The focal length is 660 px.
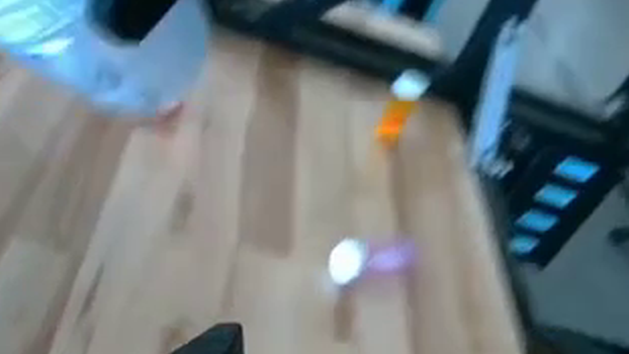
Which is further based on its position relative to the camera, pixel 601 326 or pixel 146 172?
pixel 601 326

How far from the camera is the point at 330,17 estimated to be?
2.474 ft

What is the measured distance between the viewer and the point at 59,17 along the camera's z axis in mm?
114

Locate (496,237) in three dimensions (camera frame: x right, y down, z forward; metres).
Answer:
(0.163, 0.055, 0.577)

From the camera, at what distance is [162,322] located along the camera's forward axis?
389 millimetres

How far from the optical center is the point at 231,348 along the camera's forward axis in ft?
0.304

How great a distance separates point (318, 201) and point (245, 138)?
8.6 centimetres

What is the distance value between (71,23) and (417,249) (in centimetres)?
43.7

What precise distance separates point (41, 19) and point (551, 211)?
0.784 metres

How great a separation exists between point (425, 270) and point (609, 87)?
10.141ft

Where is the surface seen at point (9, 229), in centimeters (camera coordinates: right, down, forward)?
(-18.7, 3.3, 40.5)

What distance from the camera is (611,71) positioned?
11.210ft

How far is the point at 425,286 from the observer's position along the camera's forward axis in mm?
496

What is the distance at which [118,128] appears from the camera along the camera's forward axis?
0.516m

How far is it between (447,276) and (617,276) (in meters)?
2.022

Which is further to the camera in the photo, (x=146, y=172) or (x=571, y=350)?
(x=146, y=172)

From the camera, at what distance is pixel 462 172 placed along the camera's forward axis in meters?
0.643

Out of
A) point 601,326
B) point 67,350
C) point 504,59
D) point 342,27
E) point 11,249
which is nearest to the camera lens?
point 67,350

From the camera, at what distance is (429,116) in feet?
2.334

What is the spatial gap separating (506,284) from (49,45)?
18.79 inches

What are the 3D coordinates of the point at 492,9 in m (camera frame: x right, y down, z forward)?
(0.183, -0.170, 0.685)

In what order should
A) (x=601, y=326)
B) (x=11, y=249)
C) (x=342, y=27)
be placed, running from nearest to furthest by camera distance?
(x=11, y=249) → (x=342, y=27) → (x=601, y=326)

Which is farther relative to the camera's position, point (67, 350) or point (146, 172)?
point (146, 172)
